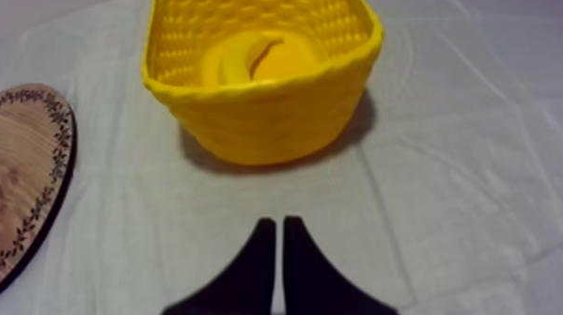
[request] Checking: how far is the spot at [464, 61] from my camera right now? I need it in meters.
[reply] It's about 0.386 m away.
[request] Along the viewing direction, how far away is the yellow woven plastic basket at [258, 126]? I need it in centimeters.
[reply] 25.5 cm, roughly.
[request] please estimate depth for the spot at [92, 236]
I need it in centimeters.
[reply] Somewhere near 28.0 cm.
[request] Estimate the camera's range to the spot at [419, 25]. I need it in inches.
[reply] 16.9 in, roughly.
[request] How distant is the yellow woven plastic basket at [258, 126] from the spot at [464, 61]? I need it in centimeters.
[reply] About 28.4 cm.
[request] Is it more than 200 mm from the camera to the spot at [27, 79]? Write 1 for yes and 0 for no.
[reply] 1
